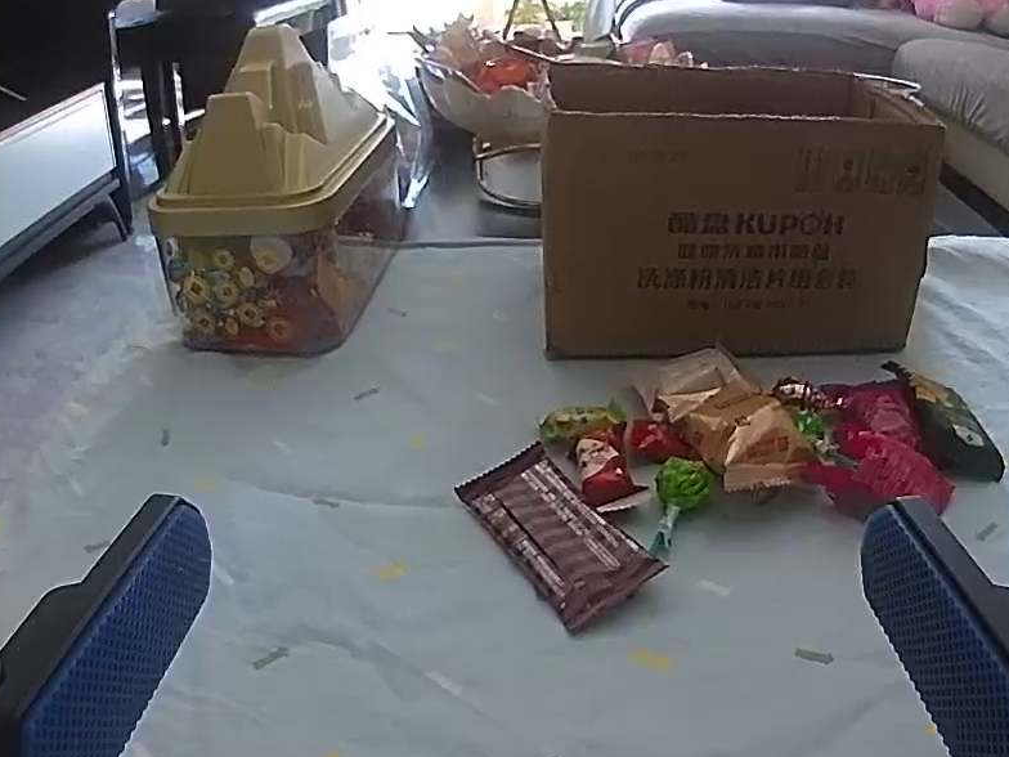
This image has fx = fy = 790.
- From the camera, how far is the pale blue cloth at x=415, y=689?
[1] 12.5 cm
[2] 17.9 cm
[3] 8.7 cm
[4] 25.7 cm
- 4
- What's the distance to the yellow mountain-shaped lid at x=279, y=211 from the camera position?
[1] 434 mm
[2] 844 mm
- 1
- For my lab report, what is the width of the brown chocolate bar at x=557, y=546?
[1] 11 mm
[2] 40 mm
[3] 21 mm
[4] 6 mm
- 2
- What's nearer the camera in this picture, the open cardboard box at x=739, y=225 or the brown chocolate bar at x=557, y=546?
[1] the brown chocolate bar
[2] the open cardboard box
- 1
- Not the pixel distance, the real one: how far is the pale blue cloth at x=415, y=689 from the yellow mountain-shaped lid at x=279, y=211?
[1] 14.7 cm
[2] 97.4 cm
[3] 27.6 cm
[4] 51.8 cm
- 3
